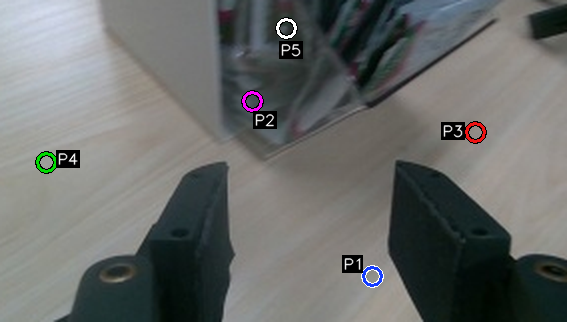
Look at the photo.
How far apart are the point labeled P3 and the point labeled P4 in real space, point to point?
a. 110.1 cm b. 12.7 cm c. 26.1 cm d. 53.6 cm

c. 26.1 cm

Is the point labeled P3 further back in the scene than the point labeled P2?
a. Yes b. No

a. Yes

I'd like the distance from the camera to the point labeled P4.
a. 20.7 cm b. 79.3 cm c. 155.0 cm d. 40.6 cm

a. 20.7 cm

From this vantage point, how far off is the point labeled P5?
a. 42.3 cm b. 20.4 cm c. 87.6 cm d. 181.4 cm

b. 20.4 cm

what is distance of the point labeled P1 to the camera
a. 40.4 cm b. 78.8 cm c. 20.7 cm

c. 20.7 cm

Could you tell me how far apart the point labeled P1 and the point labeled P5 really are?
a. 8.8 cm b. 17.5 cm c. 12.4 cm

c. 12.4 cm

